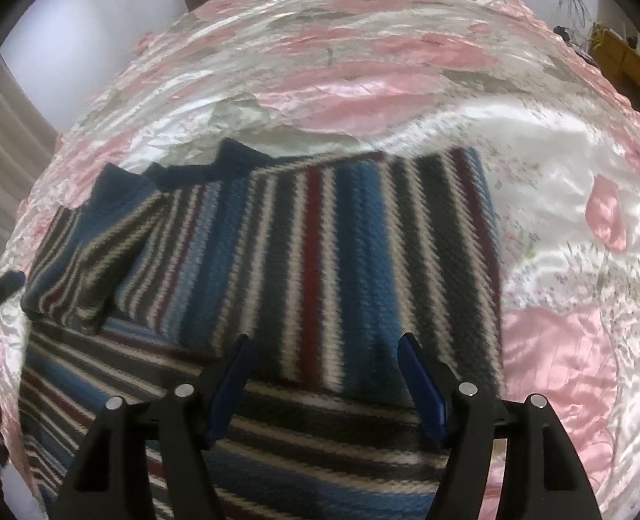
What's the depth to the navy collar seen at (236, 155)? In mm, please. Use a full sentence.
The range from the camera to the navy collar seen at (236, 155) is 228 millimeters.

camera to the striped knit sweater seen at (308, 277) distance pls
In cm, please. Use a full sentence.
The estimated depth of the striped knit sweater seen at (308, 277) from the camera is 16.3 centimeters.

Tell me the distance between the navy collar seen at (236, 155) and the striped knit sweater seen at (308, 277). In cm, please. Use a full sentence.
The navy collar seen at (236, 155) and the striped knit sweater seen at (308, 277) sit about 14.8 centimeters from each other.

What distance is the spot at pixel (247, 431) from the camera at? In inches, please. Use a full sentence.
From the lens, the spot at pixel (247, 431) is about 5.0 inches away.

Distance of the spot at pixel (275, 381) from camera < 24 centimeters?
yes

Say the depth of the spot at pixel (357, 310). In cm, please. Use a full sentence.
Relative to the camera, the spot at pixel (357, 310) sits at a depth of 14.5 centimeters.

